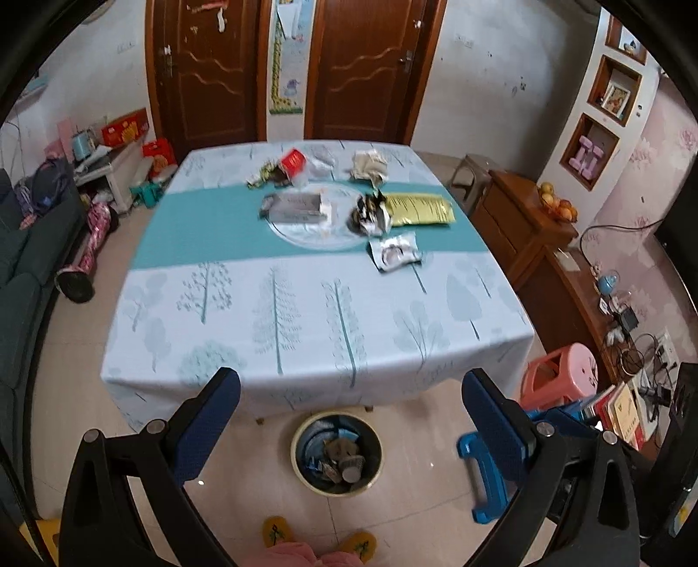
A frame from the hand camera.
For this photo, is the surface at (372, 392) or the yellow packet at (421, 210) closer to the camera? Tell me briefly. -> Should be the surface at (372, 392).
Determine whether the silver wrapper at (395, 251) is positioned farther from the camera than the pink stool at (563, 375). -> no
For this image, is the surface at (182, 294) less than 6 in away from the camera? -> no
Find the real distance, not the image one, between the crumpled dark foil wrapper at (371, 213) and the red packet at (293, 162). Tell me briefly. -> They're about 8.7 in apart.
